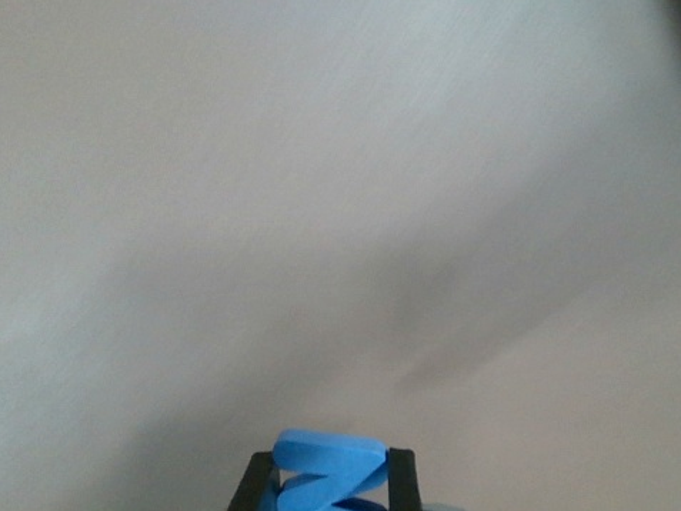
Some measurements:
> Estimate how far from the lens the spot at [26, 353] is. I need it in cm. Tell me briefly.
22.7 cm, roughly.
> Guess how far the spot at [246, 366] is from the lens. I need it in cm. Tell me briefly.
22.8 cm from the camera.
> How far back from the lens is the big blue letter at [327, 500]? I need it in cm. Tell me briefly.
14.6 cm or so.
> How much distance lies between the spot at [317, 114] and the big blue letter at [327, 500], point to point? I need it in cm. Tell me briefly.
Around 13.9 cm.
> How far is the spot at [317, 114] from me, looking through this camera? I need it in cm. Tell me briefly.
21.6 cm from the camera.
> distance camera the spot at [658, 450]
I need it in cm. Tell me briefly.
Maybe 23.5 cm.
